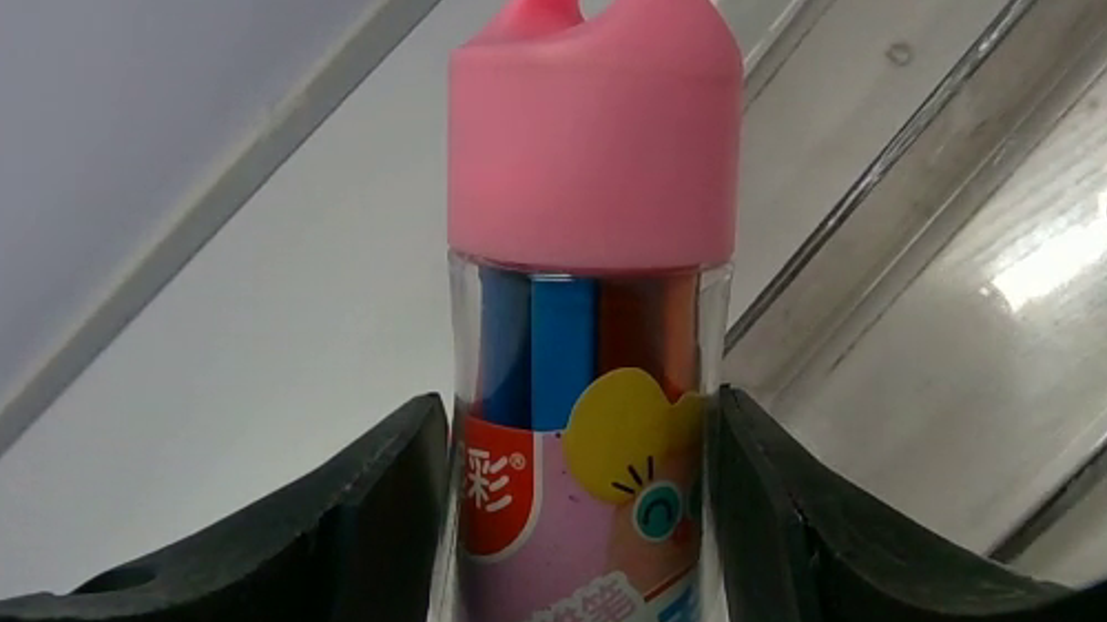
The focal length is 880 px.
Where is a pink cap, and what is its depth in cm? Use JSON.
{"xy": [594, 129], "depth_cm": 11.6}
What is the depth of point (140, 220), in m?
0.46
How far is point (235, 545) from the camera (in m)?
0.08
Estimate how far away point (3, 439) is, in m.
0.52
